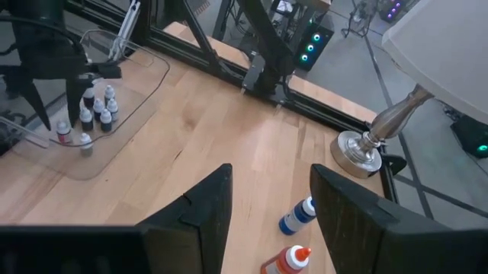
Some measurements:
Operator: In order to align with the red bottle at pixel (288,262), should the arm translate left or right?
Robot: right
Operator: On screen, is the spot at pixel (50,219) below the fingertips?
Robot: yes
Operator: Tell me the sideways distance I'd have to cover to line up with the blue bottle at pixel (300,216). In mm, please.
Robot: 82 mm to the right
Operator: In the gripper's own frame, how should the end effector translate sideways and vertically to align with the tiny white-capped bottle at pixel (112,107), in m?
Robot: 0.254 m to the left, 0.056 m down
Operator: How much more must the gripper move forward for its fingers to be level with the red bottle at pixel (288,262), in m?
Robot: 0.149 m
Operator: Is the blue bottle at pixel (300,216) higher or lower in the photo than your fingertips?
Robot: lower
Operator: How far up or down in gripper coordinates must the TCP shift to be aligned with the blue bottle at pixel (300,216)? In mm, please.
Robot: 207 mm down
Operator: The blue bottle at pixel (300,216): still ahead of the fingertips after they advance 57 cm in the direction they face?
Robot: no
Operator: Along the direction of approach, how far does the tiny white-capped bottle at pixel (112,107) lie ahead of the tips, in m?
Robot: 0.350 m
